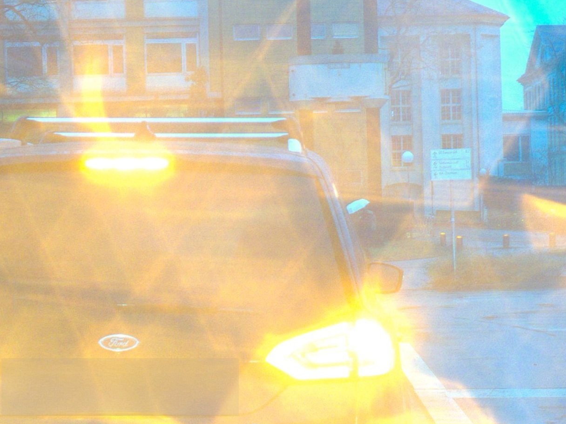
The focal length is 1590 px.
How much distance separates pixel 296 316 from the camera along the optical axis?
477 centimetres

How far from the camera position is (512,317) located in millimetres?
12579

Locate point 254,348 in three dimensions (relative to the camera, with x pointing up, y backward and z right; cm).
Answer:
(-40, -470, -8)

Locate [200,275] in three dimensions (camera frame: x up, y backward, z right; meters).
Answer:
(-0.19, -4.76, -0.25)

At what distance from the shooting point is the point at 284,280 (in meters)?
4.83

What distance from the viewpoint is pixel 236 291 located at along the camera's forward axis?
4.78 meters

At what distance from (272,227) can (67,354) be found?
2.34ft

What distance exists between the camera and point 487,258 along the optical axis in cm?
1275

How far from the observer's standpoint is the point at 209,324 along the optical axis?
15.7 feet

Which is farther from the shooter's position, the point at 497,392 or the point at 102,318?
the point at 497,392

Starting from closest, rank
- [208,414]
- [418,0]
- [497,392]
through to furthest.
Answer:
[208,414] < [497,392] < [418,0]

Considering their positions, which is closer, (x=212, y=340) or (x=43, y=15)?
(x=212, y=340)

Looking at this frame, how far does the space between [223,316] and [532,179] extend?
8.25m

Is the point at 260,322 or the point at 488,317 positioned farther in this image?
the point at 488,317

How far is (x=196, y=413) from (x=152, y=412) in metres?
0.14

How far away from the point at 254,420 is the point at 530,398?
813 cm

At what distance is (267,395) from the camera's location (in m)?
4.71

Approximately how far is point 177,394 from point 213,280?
351 mm

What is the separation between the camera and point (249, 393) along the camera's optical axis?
473 centimetres

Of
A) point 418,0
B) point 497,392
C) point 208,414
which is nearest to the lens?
point 208,414

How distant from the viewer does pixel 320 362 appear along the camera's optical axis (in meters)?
4.79

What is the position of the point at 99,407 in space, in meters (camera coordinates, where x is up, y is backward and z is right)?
(-0.57, -4.68, -0.54)

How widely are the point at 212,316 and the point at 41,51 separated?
8440 millimetres
